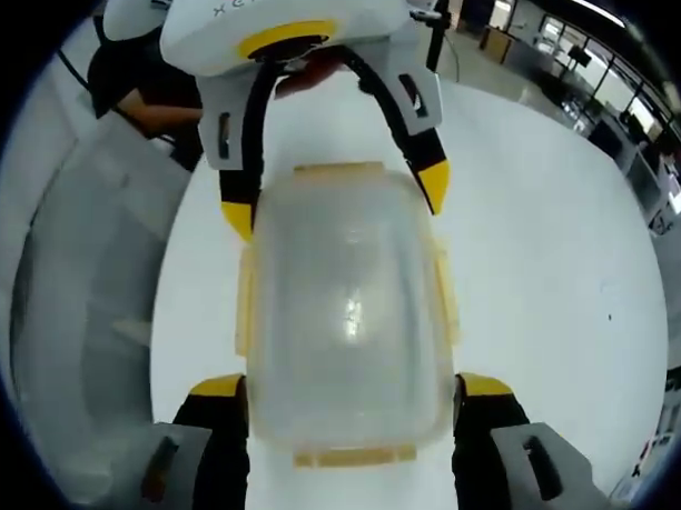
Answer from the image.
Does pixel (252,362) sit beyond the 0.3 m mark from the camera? No.
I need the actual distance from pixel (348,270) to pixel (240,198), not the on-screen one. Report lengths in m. About 0.082 m.
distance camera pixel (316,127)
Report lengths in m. Looks like 0.283 m.
